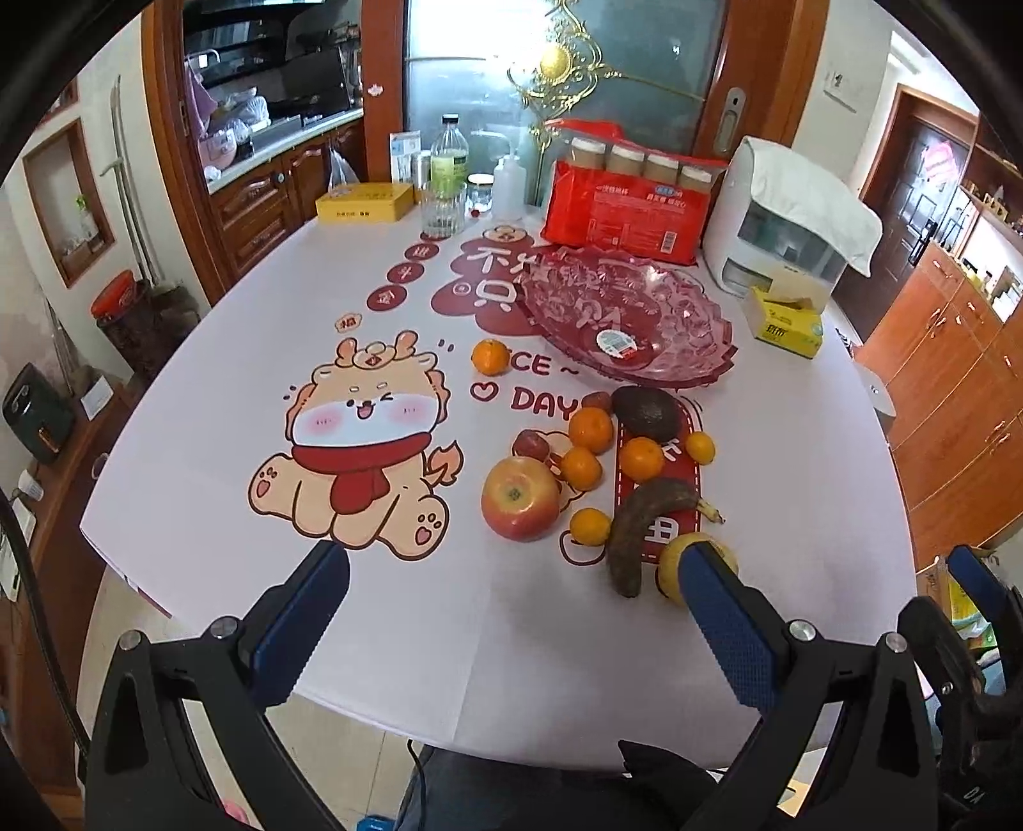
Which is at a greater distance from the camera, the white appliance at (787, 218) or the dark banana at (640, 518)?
white appliance
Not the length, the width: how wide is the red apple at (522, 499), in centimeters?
6
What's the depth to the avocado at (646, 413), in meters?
0.37
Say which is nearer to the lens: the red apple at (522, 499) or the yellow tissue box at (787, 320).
red apple
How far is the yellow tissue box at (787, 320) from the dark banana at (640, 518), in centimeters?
46
